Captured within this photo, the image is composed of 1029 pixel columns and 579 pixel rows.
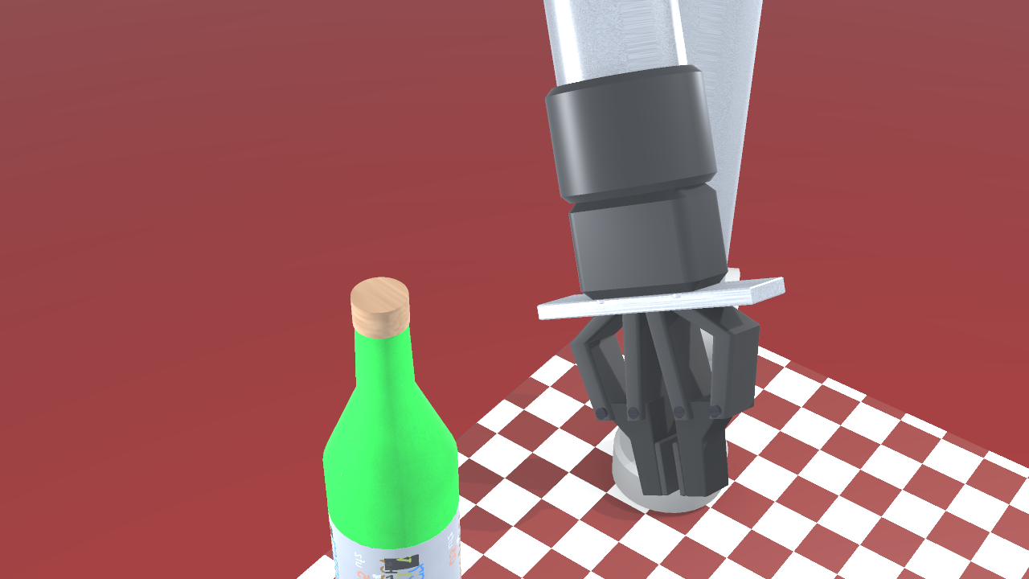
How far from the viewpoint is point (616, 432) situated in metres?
1.046

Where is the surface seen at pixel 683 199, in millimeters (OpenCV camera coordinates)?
(60, -32, 505)

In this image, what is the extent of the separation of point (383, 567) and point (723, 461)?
32.9cm

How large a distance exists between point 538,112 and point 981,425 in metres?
1.194

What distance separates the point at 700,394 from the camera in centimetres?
52.7

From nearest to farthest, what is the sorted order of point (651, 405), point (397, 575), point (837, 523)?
point (651, 405) → point (397, 575) → point (837, 523)

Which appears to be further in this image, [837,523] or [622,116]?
[837,523]

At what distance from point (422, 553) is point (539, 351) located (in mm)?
1631

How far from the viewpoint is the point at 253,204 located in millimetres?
2778

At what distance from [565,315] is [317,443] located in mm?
1757

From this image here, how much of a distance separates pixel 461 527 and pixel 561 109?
1.826 ft

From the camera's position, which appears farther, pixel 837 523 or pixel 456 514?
pixel 837 523

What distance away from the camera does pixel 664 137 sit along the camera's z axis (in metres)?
0.500

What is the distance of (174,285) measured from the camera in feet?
8.446

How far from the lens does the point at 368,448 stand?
0.771 m

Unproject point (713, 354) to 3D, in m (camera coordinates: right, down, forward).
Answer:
(0.071, 0.023, 0.509)

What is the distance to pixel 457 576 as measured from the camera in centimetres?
85.4

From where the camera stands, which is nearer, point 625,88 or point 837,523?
point 625,88

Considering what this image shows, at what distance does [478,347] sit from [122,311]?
2.084 feet

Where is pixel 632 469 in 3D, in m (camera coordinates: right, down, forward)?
(0.084, 0.127, 1.014)

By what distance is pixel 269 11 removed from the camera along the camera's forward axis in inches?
134.59

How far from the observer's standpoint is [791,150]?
294.0 centimetres

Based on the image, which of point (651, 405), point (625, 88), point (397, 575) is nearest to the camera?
point (625, 88)
